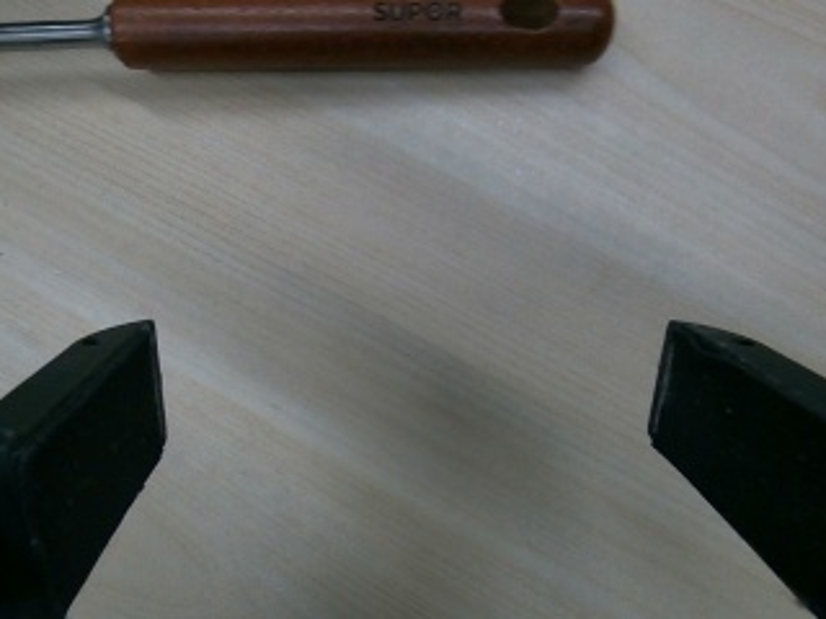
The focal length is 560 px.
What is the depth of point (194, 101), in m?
0.16
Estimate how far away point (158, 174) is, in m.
0.16
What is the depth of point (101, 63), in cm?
16.0
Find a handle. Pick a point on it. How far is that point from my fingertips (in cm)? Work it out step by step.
Where the fingertips would meet: at (402, 341), depth ≈ 11.2 cm
Handle: at (360, 32), depth ≈ 14.1 cm
Ahead = object depth − fingertip depth = 14.1 − 11.2 = 2.9 cm
Right of the fingertips ≈ -0.8 cm
Down from the fingertips ≈ -7.6 cm
Straight-line distance = √(ahead² + right² + down²) = √(2.9² + (-0.8)² + (-7.6)²) = 8.2 cm
